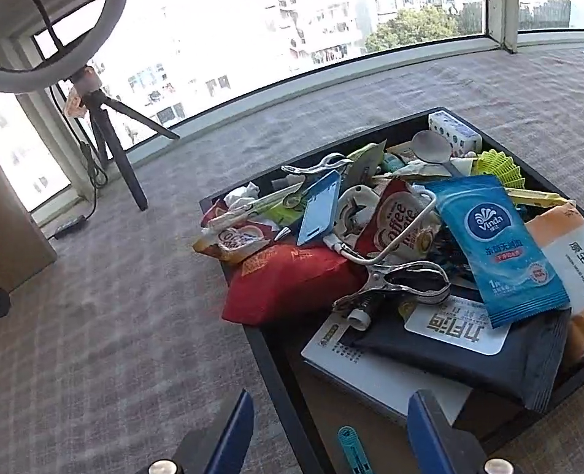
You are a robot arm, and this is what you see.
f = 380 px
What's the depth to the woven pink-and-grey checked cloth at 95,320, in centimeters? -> about 39.0 centimeters
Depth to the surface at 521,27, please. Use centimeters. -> about 68.1 centimeters
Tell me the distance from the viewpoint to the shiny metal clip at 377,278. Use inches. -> about 9.7 inches
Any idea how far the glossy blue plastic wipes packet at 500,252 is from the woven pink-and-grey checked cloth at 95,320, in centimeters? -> about 41.2 centimeters
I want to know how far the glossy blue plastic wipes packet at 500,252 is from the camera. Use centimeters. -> about 22.4 centimeters
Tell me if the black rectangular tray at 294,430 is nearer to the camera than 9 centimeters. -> no
